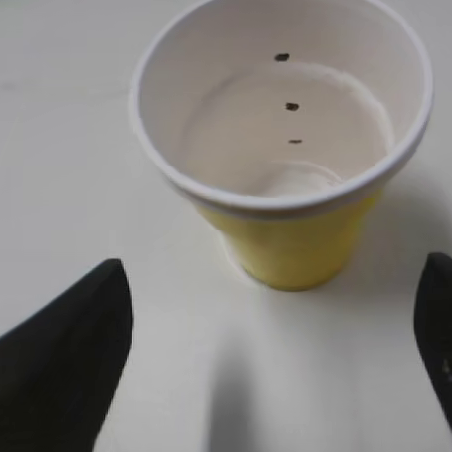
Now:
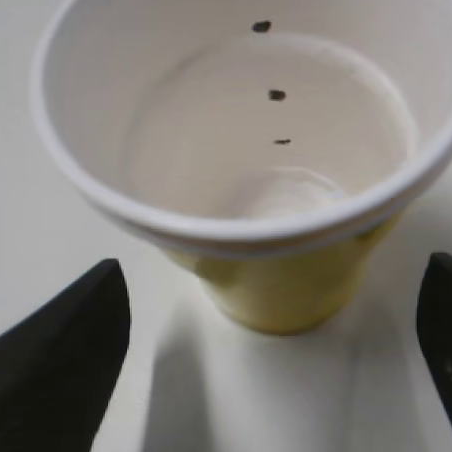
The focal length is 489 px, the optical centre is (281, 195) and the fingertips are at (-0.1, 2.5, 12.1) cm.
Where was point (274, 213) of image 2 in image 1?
[286, 195]
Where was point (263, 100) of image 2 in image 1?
[281, 110]
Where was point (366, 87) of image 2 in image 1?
[358, 102]
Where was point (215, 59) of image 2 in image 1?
[248, 80]
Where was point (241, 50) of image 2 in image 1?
[267, 73]
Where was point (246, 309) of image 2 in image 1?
[266, 267]
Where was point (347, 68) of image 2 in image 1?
[344, 88]
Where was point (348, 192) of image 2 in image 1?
[342, 177]
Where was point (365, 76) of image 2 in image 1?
[357, 94]
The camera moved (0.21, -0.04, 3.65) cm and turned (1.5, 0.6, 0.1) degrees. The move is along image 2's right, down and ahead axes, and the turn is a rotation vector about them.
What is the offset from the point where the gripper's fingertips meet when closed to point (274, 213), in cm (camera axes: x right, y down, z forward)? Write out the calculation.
Same point in image 1: (286, 195)
Lens distortion: small
Corrected for the turn = (286, 195) rotated by (-1.5, -0.6, -0.1) degrees = (281, 208)
Parallax in x = 281 − 274 = 7 px, too small to triangulate
Depth by eye ≈ 15.5 cm
Right of the camera = (x − centre x) × depth / focal length = (274 − 281) × 15.5 / 489 = -0.2 cm
Down from the camera = (y − centre y) × depth / focal length = (213 − 195) × 15.5 / 489 = 0.6 cm
From the fingertips = (right, down, depth) − fingertips = (-0.2, 0.6, 15.5) − (-0.1, 2.5, 12.1) = (-0.1, -1.9, 3.4) cm
Between the fingers? no
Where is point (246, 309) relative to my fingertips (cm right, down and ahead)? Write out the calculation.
Same point in image 1: (266, 267)
Lens distortion: small
Corrected for the turn = (266, 267) rotated by (-1.5, -0.6, -0.1) degrees = (261, 280)
Parallax in y = 280 − 309 = -29 px
Pixels from centre = 280 − 195 = 85 px
Depth = (focal length × move down − pixels from centre × move ahead) / parallax = (489 × (-0.04) − 85 × 3.65) / (-29) = (-19.56 − 310.25) / (-29) = -329.81 / (-29) = 11.4 cm
Right of the camera = (x − centre x) × depth / focal length = (246 − 281) × 11.4 / 489 = -0.8 cm
Down from the camera = (y − centre y) × depth / focal length = (309 − 195) × 11.4 / 489 = 2.7 cm
From the fingertips = (right, down, depth) − fingertips = (-0.8, 2.7, 11.4) − (-0.1, 2.5, 12.1) = (-0.7, 0.2, -0.7) cm
Between the fingers? yes
